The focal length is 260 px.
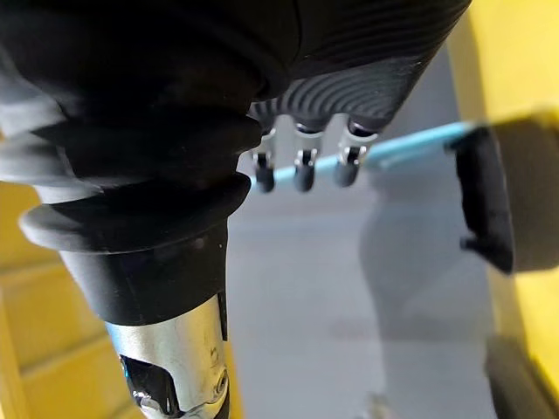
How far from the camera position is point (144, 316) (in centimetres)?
7.7

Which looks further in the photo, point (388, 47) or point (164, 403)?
point (164, 403)

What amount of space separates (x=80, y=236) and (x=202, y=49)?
0.046 m

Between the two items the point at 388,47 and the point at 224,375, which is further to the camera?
the point at 224,375

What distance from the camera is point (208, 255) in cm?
7.5

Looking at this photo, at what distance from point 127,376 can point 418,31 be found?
129 millimetres

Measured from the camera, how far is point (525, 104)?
8.67 inches

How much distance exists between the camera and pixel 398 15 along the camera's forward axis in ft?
0.178

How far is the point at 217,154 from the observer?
0.062 metres

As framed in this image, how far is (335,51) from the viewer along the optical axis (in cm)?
6.3

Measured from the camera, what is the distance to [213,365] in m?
0.096

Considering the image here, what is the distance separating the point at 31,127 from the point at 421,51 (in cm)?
8.8

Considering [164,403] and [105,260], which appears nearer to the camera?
[105,260]

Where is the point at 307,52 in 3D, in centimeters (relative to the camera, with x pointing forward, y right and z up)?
(6.2, 0.8, 3.9)

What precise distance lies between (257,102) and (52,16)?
5.0 cm

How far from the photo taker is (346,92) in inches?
3.24

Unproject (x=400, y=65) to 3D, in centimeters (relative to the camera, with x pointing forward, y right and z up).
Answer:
(7.1, 3.4, 4.2)
